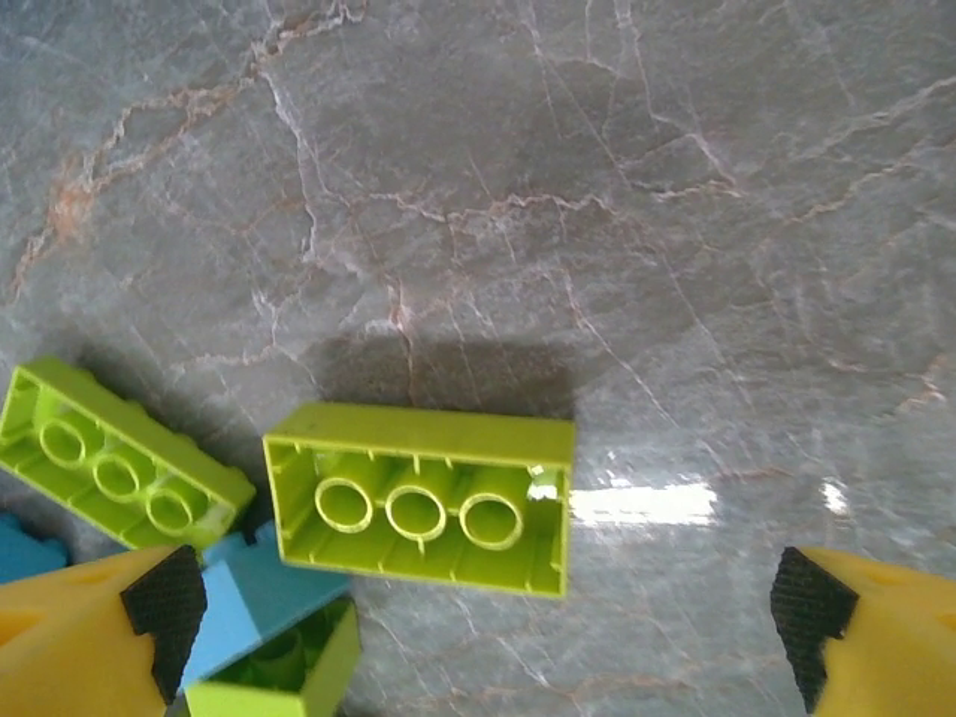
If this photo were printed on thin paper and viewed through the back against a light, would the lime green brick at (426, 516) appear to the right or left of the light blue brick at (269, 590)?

Left

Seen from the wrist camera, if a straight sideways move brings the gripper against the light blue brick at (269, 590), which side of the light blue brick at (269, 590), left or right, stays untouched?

Left

